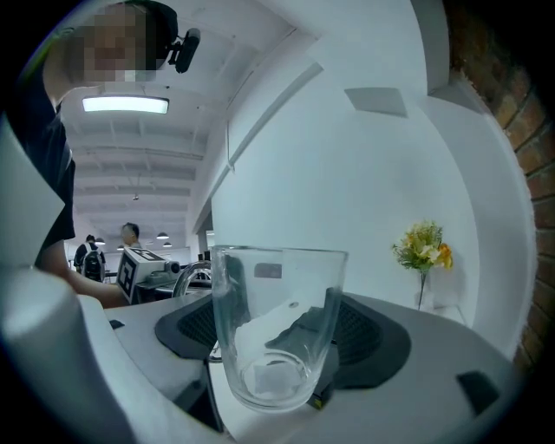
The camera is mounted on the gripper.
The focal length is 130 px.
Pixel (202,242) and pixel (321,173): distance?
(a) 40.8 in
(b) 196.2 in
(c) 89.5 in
b
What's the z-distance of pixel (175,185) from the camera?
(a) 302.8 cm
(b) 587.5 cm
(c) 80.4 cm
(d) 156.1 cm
a
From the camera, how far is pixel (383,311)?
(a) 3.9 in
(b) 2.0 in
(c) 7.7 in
b
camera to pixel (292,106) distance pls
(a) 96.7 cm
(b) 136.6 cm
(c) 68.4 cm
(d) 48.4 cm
c
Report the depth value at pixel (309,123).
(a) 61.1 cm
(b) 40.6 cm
a
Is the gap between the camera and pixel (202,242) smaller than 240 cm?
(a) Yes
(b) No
b
